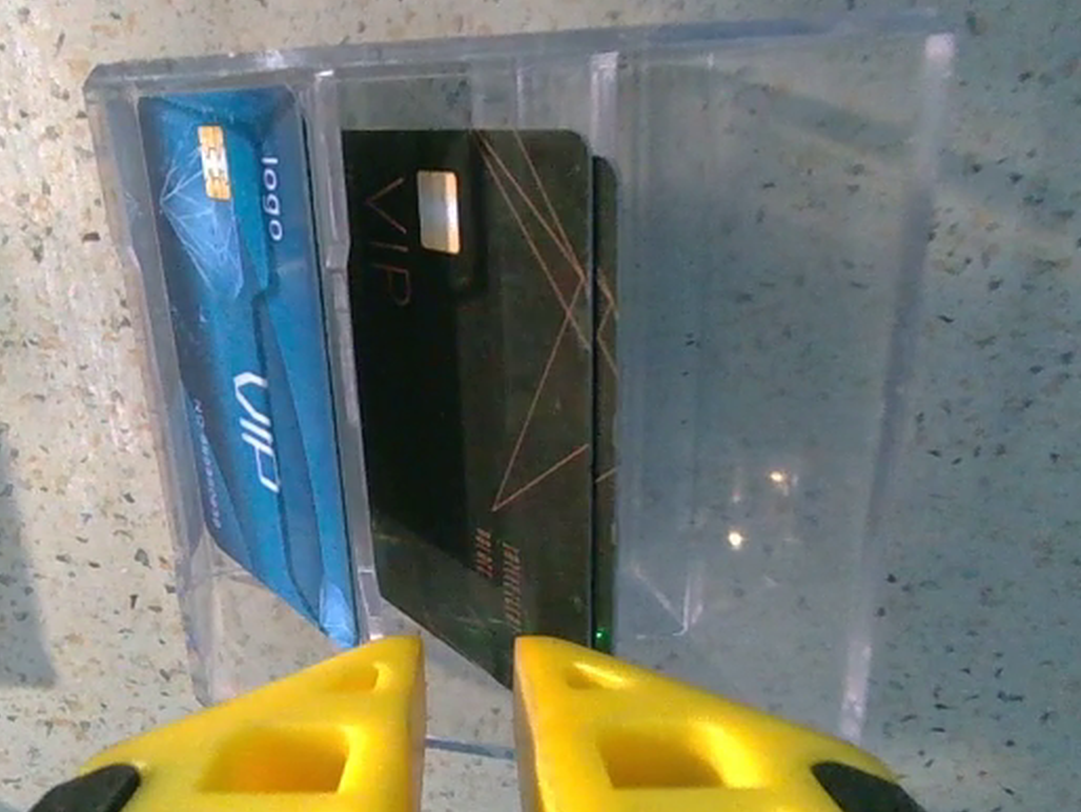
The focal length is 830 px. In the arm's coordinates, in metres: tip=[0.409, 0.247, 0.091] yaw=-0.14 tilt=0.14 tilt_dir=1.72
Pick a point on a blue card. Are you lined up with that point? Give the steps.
Blue card: pixel (255, 404)
Where the gripper would land: (476, 535)
Offset right in the image ≈ -0.036 m
Offset up in the image ≈ 0.014 m
Image right, in the arm's axes = (cos(yaw), sin(yaw)) = (cos(-0.14), sin(-0.14)) = (0.990, -0.140)
Image up, in the arm's axes = (-sin(yaw), cos(yaw)) = (0.140, 0.990)
Move = offset right * image right + offset up * image up = -0.036 * (0.990, -0.140) + 0.014 * (0.140, 0.990) = (-0.034, 0.019) m
Target = tip + move = (0.409, 0.247) + (-0.034, 0.019) = (0.375, 0.266) m
Length of the move = sqrt((-0.034)^2 + 0.019^2) = 0.039 m
Lined up (within 0.02 m)? 0.039 >= 0.02, so no
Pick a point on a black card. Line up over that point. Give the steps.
Black card: pixel (476, 404)
Where the gripper would land: (476, 535)
Offset right in the image ≈ 0.000 m
Offset up in the image ≈ 0.020 m
Image right, in the arm's axes = (cos(yaw), sin(yaw)) = (cos(-0.14), sin(-0.14)) = (0.990, -0.140)
Image up, in the arm's axes = (-sin(yaw), cos(yaw)) = (0.140, 0.990)
Move = offset right * image right + offset up * image up = 0.000 * (0.990, -0.140) + 0.020 * (0.140, 0.990) = (0.003, 0.020) m
Target = tip + move = (0.409, 0.247) + (0.003, 0.020) = (0.412, 0.267) m
Length of the move = sqrt(0.003^2 + 0.020^2) = 0.02022 m
Already lined up (within 0.02 m)? 0.02022 >= 0.02, so no
